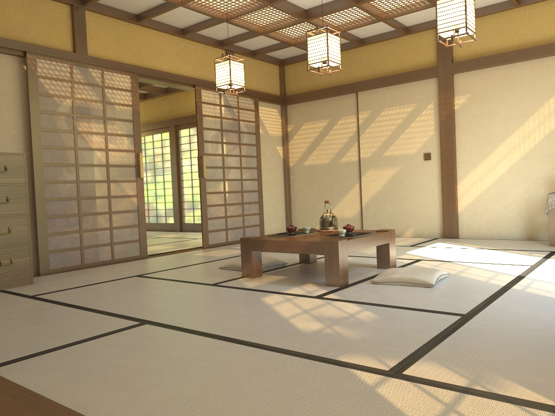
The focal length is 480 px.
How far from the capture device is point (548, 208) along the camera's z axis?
5.29 metres

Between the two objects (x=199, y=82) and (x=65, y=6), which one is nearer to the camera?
(x=65, y=6)

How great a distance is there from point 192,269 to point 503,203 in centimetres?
406

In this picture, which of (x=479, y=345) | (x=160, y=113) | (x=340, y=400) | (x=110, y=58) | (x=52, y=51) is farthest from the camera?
(x=160, y=113)

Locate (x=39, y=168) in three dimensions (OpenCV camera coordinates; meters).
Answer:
(-2.42, -0.40, 4.90)

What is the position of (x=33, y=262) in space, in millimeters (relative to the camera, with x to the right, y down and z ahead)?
(-2510, 565, 4940)

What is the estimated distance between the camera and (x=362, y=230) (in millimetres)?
4534

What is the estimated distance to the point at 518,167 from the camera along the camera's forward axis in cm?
606

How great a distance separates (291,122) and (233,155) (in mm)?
1560

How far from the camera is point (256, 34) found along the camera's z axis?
6610 mm

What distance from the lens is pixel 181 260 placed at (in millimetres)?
5511

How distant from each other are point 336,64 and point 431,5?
2.29 meters

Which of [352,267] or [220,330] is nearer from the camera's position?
[220,330]

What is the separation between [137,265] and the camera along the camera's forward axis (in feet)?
17.3

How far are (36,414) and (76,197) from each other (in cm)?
416

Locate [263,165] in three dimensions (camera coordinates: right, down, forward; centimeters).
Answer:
(-23, -70, 786)

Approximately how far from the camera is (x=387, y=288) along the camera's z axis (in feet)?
11.5

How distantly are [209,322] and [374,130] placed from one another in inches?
204

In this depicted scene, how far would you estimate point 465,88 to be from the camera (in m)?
6.41

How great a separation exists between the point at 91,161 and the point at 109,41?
1470 mm

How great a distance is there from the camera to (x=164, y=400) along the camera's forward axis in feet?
5.74

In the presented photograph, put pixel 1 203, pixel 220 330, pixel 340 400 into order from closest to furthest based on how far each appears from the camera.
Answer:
pixel 340 400, pixel 220 330, pixel 1 203

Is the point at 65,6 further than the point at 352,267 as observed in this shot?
Yes
